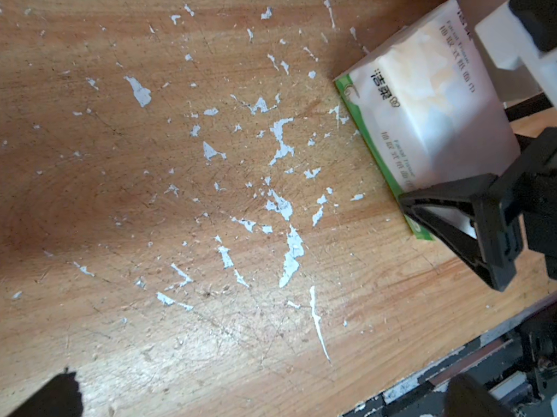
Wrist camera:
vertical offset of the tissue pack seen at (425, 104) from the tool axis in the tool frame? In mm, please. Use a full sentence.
In the tool frame, the vertical correction needed to align with the tissue pack seen at (425, 104) is 21 mm up.
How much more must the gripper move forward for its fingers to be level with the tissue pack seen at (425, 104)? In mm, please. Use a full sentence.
Only counting the approach direction, the tissue pack seen at (425, 104) is forward of the fingertip plane by 179 mm.
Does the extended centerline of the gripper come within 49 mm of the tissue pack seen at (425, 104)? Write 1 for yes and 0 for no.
0
